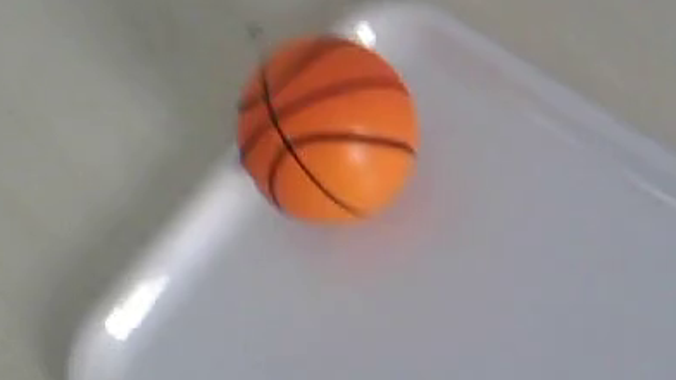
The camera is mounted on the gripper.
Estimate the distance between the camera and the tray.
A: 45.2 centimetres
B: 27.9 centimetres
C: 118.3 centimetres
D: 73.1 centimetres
B
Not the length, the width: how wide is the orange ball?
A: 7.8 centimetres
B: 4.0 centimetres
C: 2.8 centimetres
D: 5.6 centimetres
D
